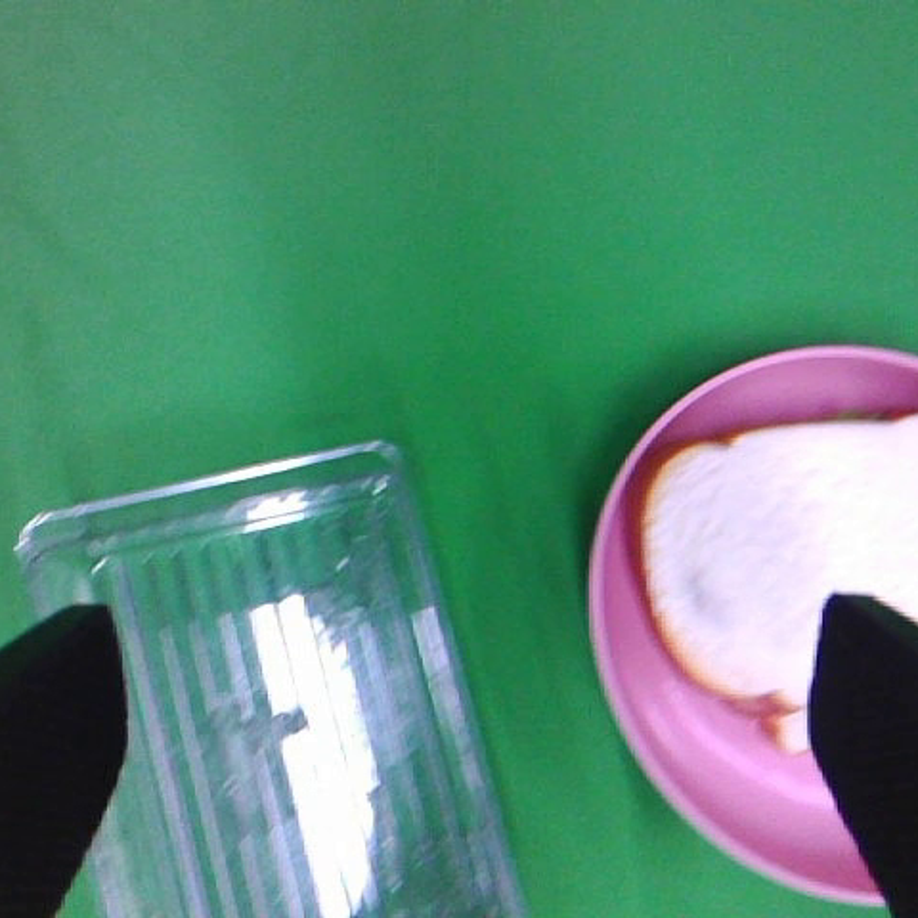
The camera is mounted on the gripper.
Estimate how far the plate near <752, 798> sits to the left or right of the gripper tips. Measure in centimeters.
10.7 cm to the right, roughly.
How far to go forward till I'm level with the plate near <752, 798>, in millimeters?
Looks like 174 mm.
